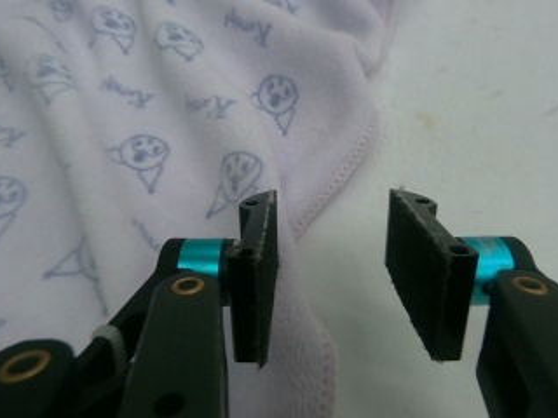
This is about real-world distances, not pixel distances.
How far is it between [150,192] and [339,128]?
71 millimetres

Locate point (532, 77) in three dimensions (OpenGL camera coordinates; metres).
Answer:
(0.115, 0.059, -0.165)

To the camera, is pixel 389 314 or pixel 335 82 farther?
pixel 335 82

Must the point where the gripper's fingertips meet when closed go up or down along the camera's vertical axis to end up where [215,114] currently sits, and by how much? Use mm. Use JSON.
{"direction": "up", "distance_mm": 40}

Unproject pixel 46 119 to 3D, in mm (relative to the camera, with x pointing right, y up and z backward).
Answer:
(-86, 33, -143)

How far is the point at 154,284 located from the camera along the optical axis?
0.076 metres

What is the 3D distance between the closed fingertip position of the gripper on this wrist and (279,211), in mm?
14

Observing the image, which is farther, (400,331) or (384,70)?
(384,70)

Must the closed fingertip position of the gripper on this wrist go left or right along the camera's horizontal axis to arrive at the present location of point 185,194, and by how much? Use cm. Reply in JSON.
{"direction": "left", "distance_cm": 4.4}

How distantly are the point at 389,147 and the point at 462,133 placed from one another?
0.105ft

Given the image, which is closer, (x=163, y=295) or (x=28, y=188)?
(x=163, y=295)

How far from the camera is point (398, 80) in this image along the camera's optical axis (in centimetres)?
16.9

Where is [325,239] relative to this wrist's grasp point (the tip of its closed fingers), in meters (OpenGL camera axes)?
(0.001, -0.003, -0.006)

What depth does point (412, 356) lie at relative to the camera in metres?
0.111

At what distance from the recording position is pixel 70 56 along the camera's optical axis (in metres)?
0.167

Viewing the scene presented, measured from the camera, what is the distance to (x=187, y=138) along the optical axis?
138mm

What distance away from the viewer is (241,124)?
131mm

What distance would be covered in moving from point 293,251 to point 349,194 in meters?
0.033

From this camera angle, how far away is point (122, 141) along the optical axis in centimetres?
13.8

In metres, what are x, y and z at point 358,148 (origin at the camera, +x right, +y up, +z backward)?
(0.029, 0.022, -0.137)

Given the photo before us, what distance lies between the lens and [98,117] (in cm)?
14.6

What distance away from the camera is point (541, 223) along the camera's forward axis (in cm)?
13.0

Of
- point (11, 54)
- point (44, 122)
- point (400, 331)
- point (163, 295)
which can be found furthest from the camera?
point (11, 54)

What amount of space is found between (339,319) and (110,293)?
6.7 cm

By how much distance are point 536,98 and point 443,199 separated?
71 millimetres

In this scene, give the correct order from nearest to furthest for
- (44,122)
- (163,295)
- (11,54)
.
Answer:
(163,295) < (44,122) < (11,54)

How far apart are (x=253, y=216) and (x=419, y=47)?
0.470 feet
